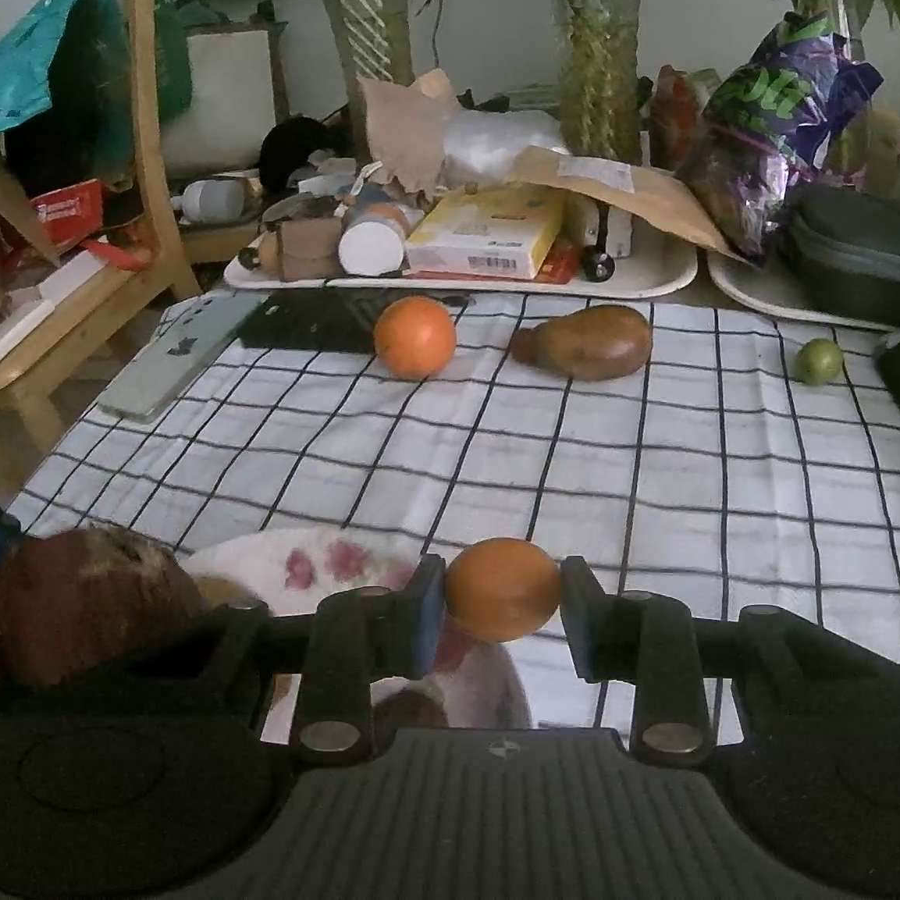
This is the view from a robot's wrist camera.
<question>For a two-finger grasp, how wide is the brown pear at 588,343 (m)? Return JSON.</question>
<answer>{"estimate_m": 0.043}</answer>
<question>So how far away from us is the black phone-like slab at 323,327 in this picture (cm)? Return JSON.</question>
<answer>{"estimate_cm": 42.1}</answer>
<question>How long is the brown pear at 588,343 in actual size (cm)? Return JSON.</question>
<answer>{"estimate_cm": 9.1}</answer>
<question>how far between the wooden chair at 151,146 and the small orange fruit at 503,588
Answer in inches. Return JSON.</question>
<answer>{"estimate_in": 36.4}</answer>
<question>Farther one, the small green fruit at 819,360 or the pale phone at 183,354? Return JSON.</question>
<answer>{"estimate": "pale phone"}</answer>
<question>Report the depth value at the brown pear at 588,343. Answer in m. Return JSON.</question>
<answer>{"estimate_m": 0.340}</answer>
